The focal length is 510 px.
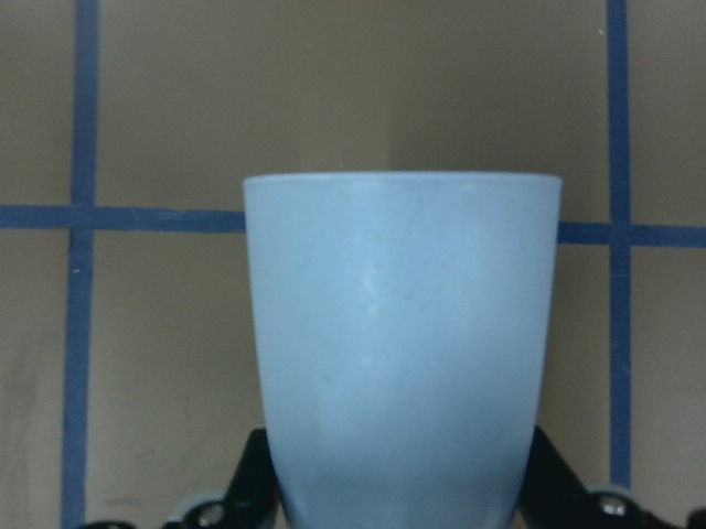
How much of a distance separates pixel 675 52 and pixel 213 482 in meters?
0.28

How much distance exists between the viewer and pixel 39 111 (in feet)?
0.70

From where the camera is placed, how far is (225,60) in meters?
0.22

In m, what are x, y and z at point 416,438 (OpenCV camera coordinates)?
(0.013, 0.036, 0.107)

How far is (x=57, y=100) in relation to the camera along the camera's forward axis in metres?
0.21

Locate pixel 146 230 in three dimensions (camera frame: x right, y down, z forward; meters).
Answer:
(-0.088, -0.015, 0.217)

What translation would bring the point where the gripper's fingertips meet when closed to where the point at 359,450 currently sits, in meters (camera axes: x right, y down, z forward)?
(-0.011, -0.019, -0.051)

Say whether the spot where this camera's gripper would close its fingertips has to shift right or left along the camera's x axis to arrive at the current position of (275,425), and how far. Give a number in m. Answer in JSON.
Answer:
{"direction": "left", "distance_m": 0.032}

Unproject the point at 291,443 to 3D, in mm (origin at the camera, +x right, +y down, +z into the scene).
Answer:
(-15, 42, 120)

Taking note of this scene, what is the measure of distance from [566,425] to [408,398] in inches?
6.10

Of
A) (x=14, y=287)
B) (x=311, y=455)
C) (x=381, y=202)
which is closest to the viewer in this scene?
(x=381, y=202)

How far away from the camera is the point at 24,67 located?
0.21m

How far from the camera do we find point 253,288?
0.411 feet

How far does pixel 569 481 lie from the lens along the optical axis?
4.67 inches

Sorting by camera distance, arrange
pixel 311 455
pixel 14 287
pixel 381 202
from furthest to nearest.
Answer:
pixel 14 287, pixel 311 455, pixel 381 202

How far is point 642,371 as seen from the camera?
0.23 metres

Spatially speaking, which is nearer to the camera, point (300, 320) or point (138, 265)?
point (300, 320)

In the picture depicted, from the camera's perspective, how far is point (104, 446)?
0.699 ft

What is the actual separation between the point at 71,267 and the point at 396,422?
170 millimetres

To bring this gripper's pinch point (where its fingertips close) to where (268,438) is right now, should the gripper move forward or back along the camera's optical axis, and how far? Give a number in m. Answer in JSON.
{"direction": "back", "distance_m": 0.024}

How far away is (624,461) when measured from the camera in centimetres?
22.9

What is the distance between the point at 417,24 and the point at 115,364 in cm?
19.7

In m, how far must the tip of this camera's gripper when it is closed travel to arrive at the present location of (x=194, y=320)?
0.10

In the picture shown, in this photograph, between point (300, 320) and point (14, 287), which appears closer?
point (300, 320)

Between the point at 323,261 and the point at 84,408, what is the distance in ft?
0.54

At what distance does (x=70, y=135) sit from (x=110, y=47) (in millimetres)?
41

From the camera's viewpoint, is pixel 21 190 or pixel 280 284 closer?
pixel 280 284
